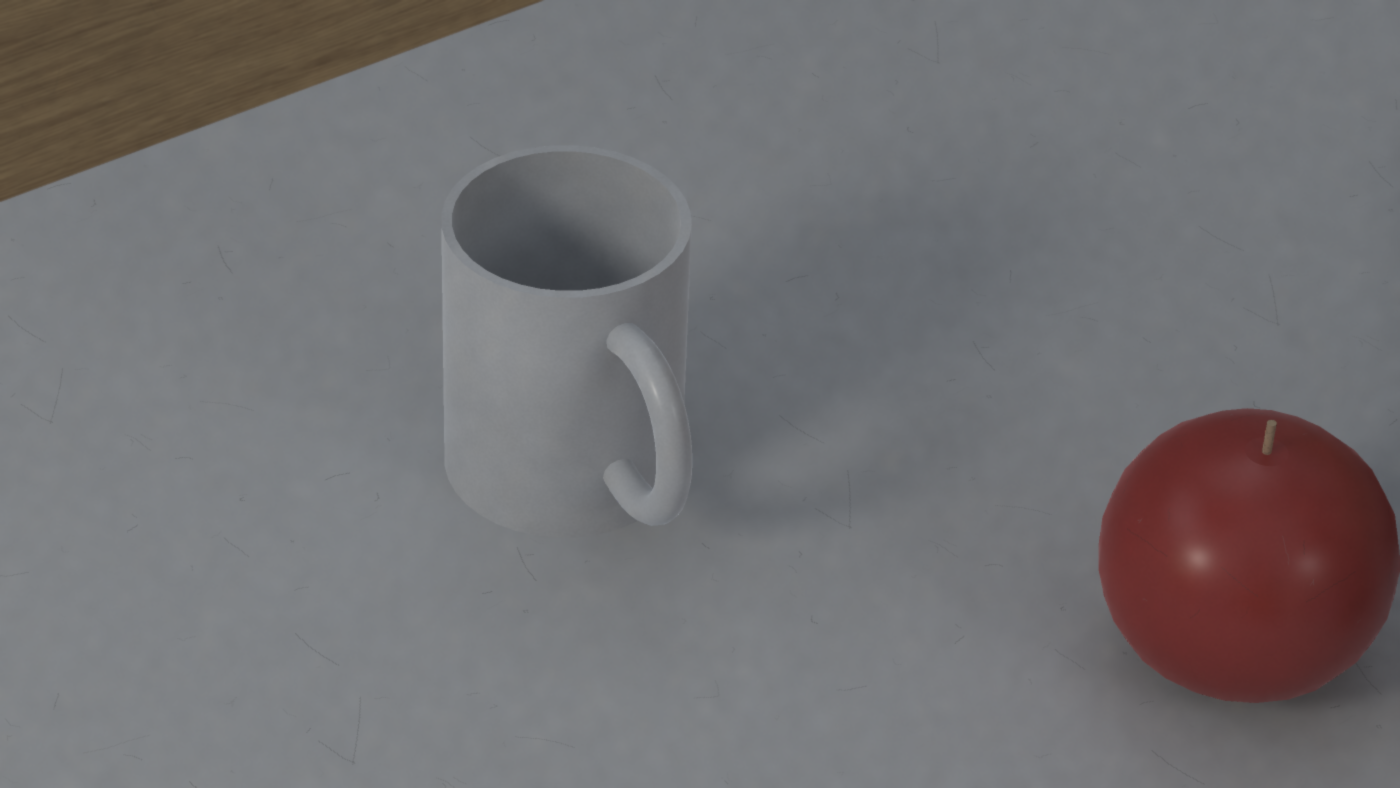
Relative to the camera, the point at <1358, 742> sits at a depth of 39.7 inches.
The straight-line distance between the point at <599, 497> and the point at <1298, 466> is 7.9 inches.
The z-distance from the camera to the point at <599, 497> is 41.5 inches.
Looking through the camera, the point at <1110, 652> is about 40.6 inches away.
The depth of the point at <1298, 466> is 38.7 inches.
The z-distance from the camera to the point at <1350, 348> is 44.9 inches.
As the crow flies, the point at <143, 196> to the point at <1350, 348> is 15.1 inches.
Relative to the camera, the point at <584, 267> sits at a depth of 42.6 inches.
